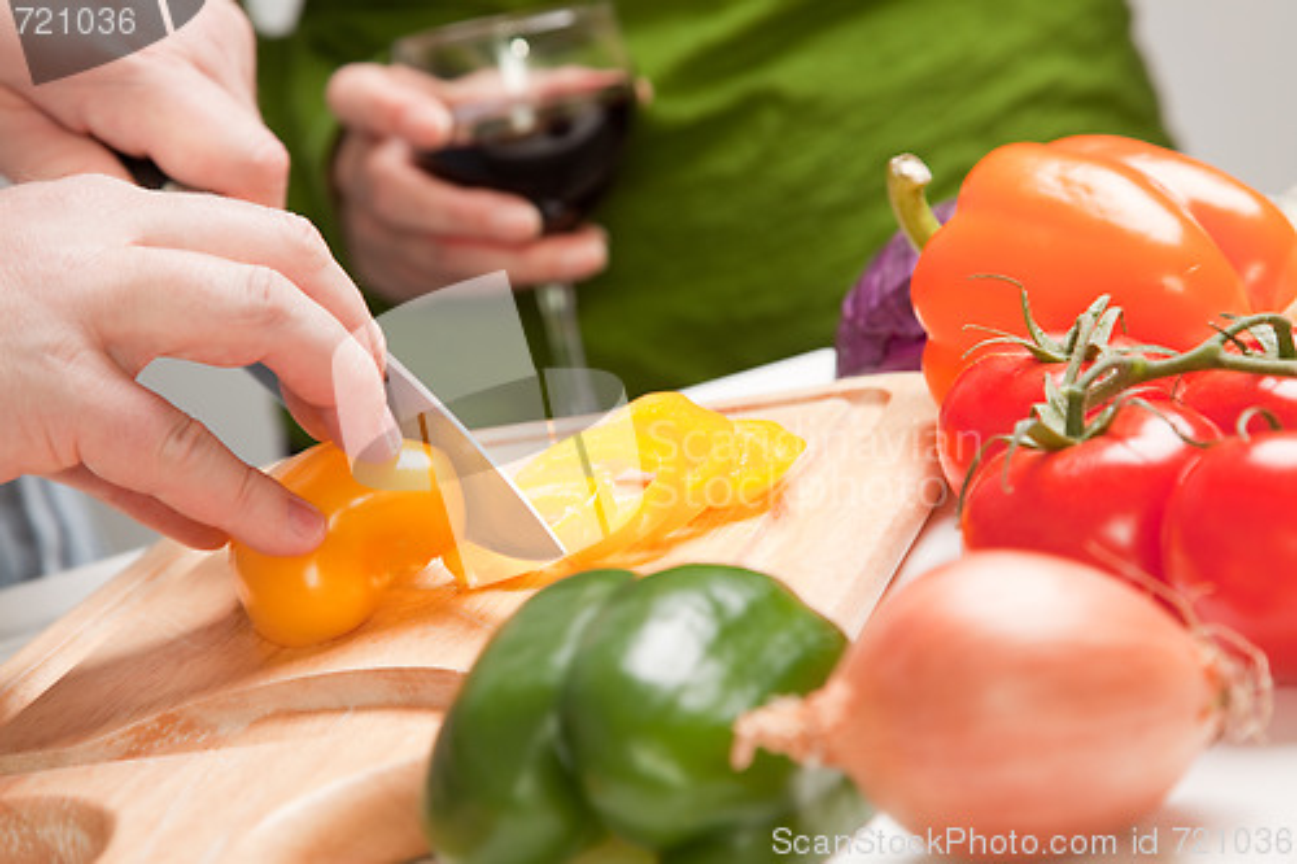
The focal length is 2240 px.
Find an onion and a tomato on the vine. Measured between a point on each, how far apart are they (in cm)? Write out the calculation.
Onion: at (1020, 701), depth ≈ 43.2 cm
Tomato on the vine: at (1090, 491), depth ≈ 51.5 cm
Gap in the image plane ≈ 4.8 cm
Depth gap = 51.5 − 43.2 = 8.3 cm
Straight-line distance = √(gap in the image plane² + depth gap²) = √(4.8² + 8.3²) = 9.6 cm
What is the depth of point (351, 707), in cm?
60.2
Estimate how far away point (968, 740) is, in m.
0.436
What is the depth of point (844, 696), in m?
0.445
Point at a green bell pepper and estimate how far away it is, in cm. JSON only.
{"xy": [634, 727], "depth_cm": 45.1}
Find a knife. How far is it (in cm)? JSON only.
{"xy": [437, 429], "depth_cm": 64.4}
